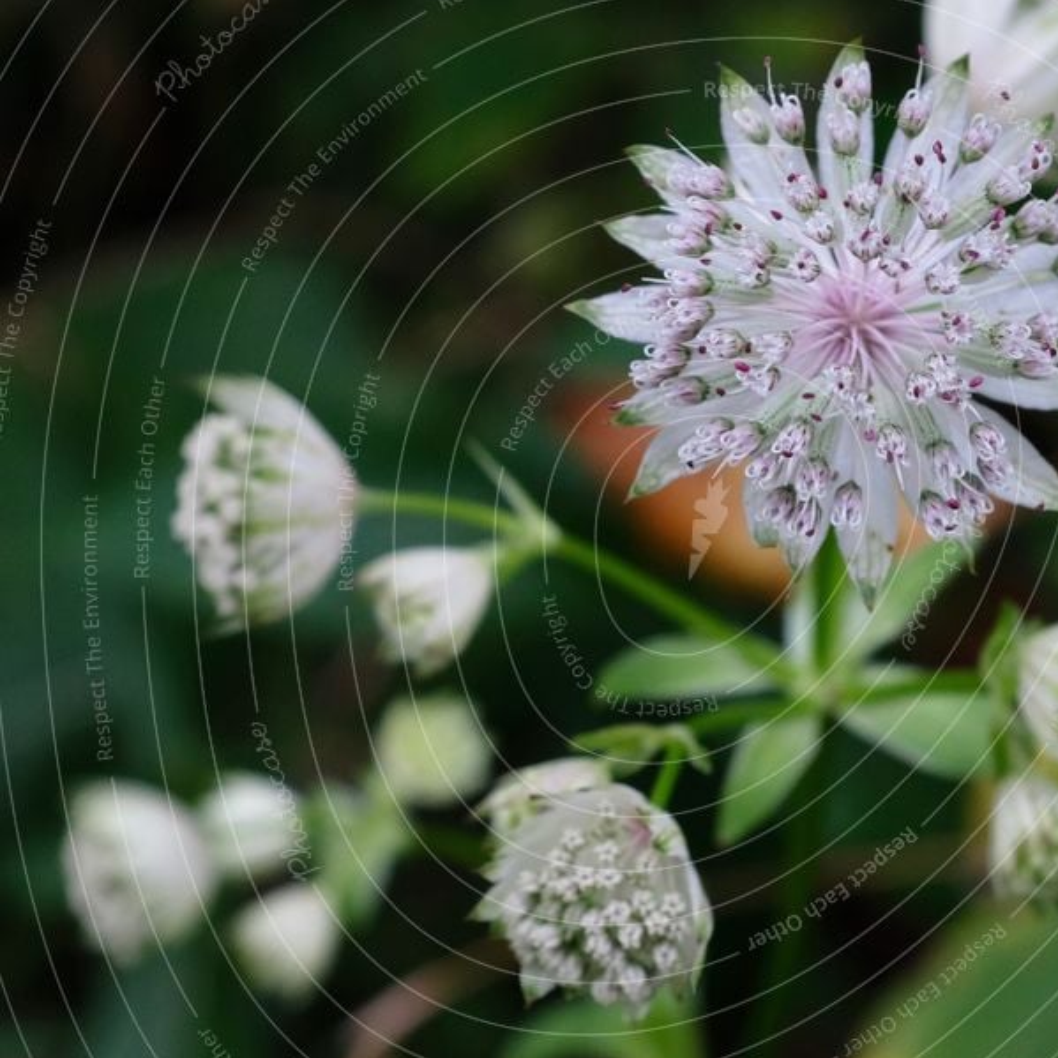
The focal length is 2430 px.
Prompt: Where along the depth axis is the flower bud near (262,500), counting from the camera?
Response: The depth of the flower bud near (262,500) is 5.4 in.

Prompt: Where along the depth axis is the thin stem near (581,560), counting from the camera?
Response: The depth of the thin stem near (581,560) is 5.4 in.

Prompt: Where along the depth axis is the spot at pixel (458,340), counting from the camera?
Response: The depth of the spot at pixel (458,340) is 7.4 in.

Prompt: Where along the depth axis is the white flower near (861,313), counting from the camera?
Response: The depth of the white flower near (861,313) is 4.8 in.

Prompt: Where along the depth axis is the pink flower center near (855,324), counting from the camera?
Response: The depth of the pink flower center near (855,324) is 4.9 in.

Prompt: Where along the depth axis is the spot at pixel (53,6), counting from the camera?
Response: The depth of the spot at pixel (53,6) is 7.2 in.

